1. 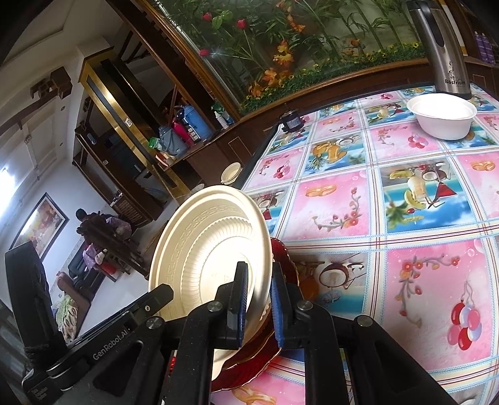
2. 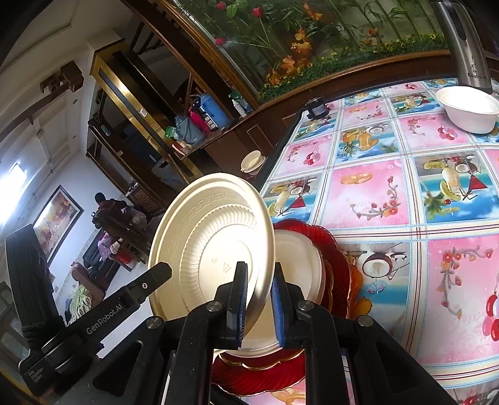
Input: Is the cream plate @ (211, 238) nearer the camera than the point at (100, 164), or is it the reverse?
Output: The cream plate @ (211, 238) is closer to the camera.
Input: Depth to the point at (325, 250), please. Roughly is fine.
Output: About 0.2 m from the camera.
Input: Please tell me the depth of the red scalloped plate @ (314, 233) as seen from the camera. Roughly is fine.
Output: The camera is 0.2 m from the red scalloped plate @ (314, 233).
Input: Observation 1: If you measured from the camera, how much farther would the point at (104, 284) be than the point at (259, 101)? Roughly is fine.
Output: By about 1.6 m.
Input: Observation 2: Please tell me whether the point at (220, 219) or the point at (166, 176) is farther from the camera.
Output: I'd go with the point at (166, 176).
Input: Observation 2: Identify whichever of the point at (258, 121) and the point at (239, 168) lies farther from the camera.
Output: My answer is the point at (239, 168).
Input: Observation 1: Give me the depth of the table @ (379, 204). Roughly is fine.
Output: Its depth is about 0.2 m.
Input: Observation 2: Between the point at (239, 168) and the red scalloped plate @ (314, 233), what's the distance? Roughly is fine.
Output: 1.6 m
